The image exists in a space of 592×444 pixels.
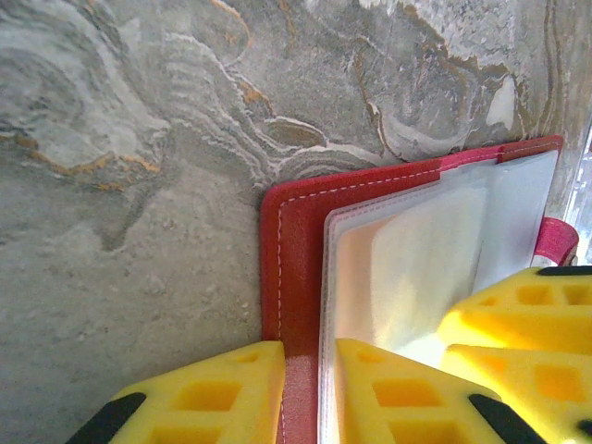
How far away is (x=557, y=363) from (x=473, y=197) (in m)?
0.06

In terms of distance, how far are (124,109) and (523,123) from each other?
0.489 ft

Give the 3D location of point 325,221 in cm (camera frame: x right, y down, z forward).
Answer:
(0.6, 0.0, 8.7)

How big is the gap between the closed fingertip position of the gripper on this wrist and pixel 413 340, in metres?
0.05

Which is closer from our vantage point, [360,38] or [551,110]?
[360,38]

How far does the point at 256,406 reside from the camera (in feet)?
0.20

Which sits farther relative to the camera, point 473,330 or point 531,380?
point 473,330

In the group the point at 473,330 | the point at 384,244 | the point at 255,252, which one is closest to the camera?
the point at 255,252

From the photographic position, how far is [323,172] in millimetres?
86

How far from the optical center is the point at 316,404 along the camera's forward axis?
0.10 m

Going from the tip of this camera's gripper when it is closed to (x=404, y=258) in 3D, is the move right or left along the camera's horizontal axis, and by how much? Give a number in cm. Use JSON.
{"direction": "right", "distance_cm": 3.0}

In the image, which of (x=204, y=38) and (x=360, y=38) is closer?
(x=204, y=38)

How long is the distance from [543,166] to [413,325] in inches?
4.10

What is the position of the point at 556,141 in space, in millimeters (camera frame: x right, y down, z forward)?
(122, -39, 172)

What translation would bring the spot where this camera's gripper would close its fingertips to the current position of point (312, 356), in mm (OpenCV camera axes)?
(2, 1, 4)

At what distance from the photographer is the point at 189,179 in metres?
0.07

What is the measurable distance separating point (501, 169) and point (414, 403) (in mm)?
103

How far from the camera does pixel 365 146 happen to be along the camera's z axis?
9.3cm

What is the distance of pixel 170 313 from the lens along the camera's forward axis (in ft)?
0.24

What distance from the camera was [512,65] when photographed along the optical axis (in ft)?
0.42

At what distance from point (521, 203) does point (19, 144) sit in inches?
6.84

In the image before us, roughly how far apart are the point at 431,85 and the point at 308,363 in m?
0.08

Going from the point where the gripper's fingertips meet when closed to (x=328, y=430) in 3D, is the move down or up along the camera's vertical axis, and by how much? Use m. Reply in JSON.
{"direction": "down", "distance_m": 0.028}

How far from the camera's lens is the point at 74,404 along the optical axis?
2.58 inches

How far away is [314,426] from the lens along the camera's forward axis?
105mm

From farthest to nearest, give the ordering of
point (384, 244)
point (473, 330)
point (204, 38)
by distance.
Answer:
point (473, 330) > point (384, 244) > point (204, 38)

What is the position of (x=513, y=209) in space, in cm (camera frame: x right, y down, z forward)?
(9.1, -0.6, 15.4)
